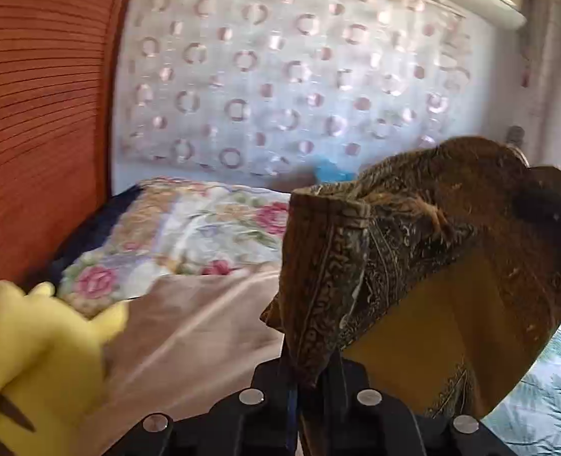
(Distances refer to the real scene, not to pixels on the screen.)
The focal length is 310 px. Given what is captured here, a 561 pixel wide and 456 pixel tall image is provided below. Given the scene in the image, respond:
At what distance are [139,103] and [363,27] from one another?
1402 millimetres

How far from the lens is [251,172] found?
192.5 centimetres

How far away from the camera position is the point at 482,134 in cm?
180.2

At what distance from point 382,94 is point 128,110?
5.093 ft

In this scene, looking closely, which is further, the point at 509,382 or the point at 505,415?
the point at 505,415

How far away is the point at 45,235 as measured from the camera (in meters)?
0.66

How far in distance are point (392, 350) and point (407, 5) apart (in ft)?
6.78

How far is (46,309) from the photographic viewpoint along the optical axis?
1.070 ft

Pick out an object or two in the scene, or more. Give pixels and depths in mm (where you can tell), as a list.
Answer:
- mustard-yellow cloth (445, 286)
- patterned curtain (289, 73): 1663 mm
- yellow plush toy (26, 387)

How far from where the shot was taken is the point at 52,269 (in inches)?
23.19

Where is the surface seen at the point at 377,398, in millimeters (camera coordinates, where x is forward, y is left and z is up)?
(72, -26, -46)

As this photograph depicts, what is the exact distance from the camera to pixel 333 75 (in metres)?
1.68

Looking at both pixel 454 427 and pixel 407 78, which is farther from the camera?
pixel 407 78

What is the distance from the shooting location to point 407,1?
4.662 feet

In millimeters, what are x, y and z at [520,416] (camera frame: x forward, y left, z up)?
(211, -253, -195)

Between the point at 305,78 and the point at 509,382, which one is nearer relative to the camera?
the point at 509,382

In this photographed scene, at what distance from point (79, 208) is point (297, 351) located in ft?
3.26

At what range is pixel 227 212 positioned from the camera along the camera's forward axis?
1.10 m
